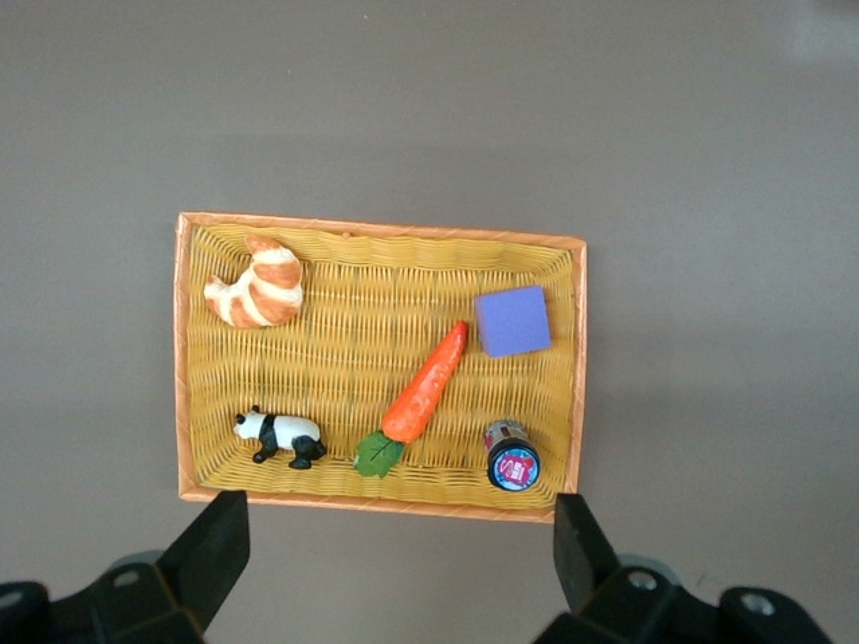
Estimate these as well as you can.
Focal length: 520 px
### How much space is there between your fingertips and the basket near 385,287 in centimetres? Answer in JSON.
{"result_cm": 40.9}

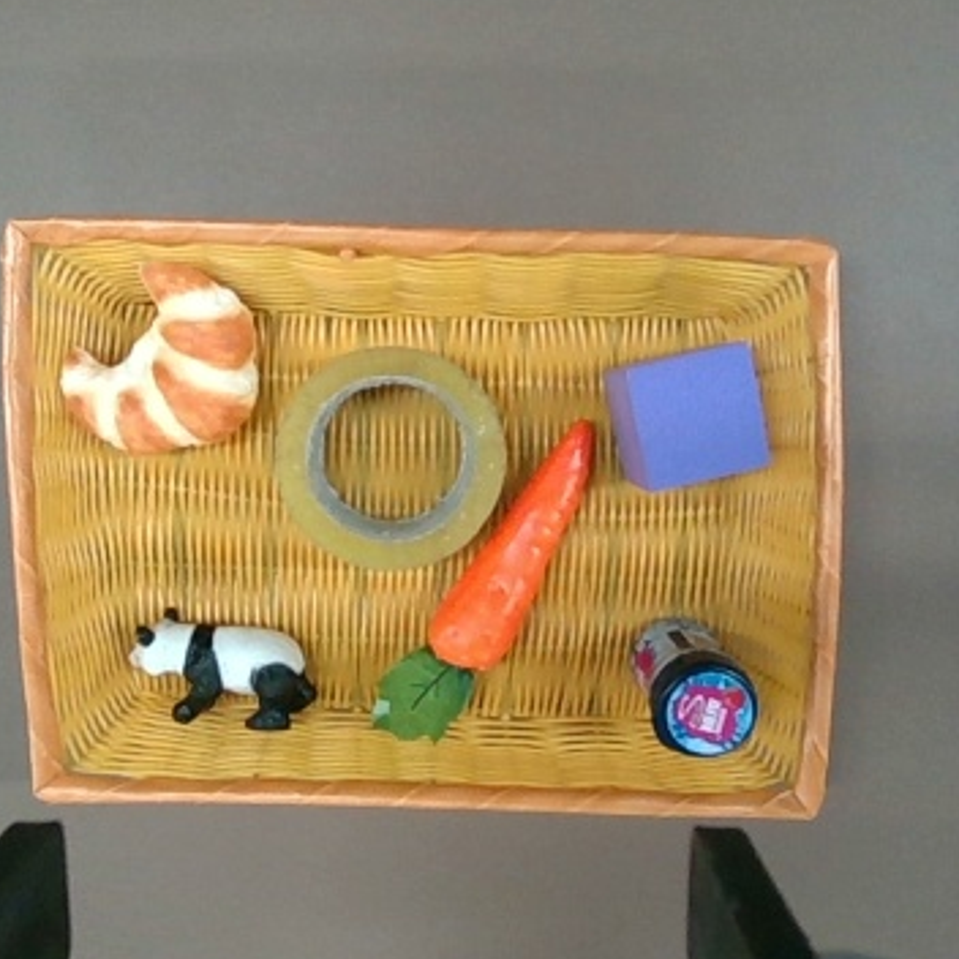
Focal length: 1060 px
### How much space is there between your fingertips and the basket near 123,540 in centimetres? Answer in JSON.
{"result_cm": 43.4}

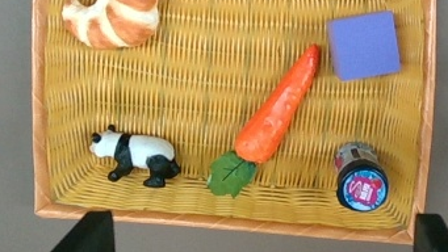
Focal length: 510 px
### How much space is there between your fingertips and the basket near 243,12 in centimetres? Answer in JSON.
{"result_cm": 41.0}

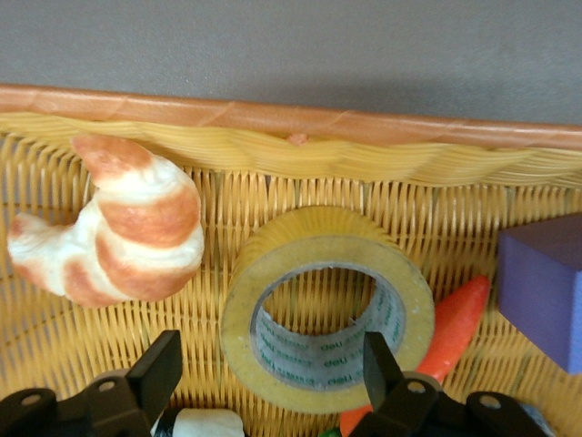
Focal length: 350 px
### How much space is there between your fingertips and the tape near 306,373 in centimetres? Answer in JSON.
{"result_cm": 5.8}

